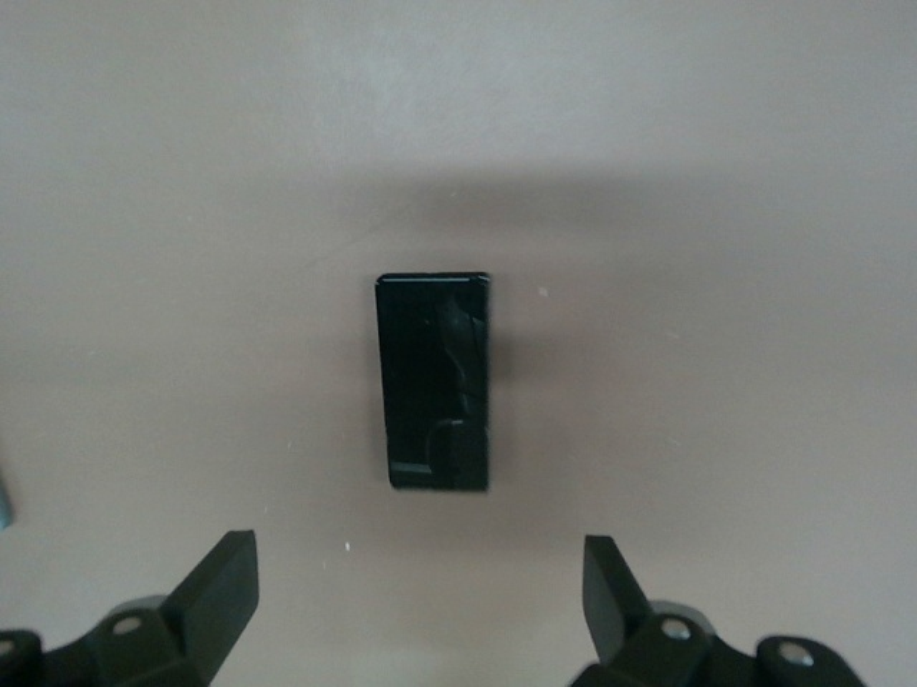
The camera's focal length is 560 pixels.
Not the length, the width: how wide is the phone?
Around 0.070 meters

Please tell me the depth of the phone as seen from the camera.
Around 0.365 meters

